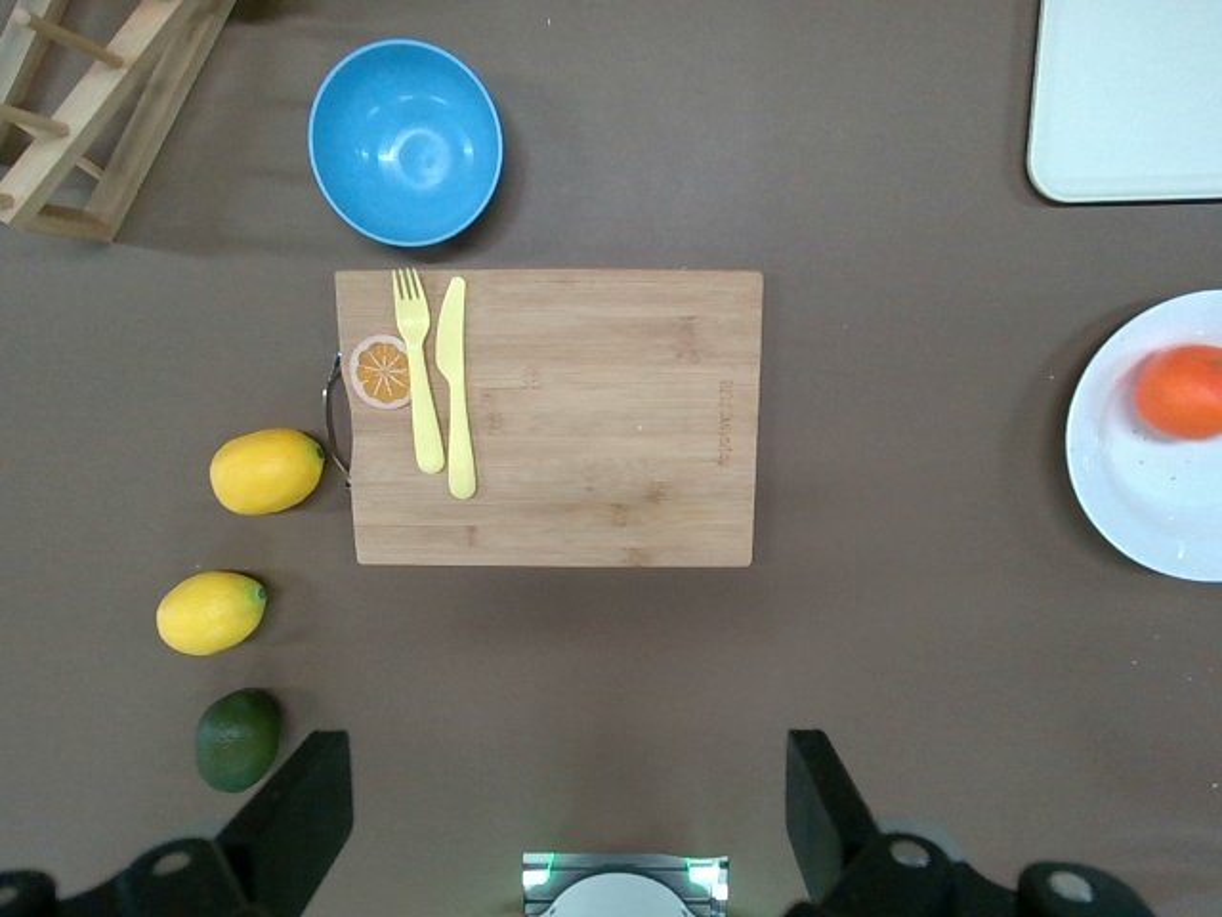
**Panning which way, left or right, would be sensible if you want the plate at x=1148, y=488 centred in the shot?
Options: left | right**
right

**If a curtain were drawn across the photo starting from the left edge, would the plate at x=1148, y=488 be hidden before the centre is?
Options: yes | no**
no

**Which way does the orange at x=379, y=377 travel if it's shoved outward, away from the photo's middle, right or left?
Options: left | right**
left

